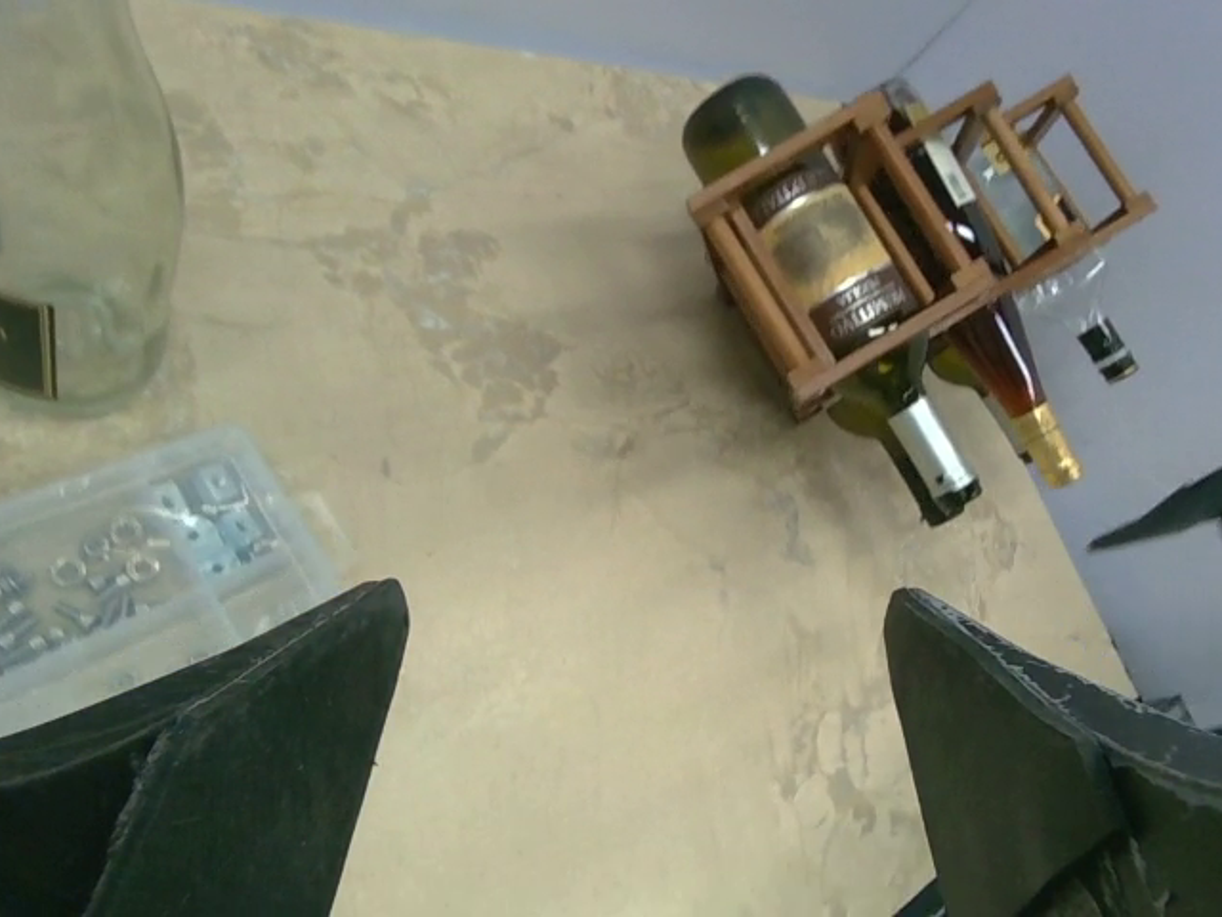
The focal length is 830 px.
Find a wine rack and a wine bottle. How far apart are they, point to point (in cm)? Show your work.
Wine rack: at (969, 123), depth ≈ 58.0 cm
Wine bottle: at (986, 335), depth ≈ 60.5 cm
Gap across the image ≈ 14.8 cm
Depth gap = 60.5 - 58.0 = 2.5 cm
Straight-line distance = √(gap across the image² + depth gap²) = √(14.8² + 2.5²) = 15.0 cm
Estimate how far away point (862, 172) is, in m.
0.494
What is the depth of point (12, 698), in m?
0.318
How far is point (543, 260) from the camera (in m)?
0.595
